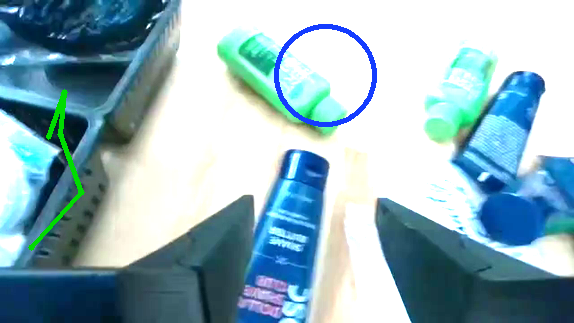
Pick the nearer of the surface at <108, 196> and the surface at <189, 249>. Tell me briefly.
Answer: The surface at <189, 249>.
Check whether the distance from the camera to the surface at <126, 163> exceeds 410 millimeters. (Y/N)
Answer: N
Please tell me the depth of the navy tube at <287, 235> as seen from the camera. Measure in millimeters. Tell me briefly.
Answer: It's 147 millimeters away.
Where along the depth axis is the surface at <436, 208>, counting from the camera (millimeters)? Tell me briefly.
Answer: Its depth is about 150 millimeters.
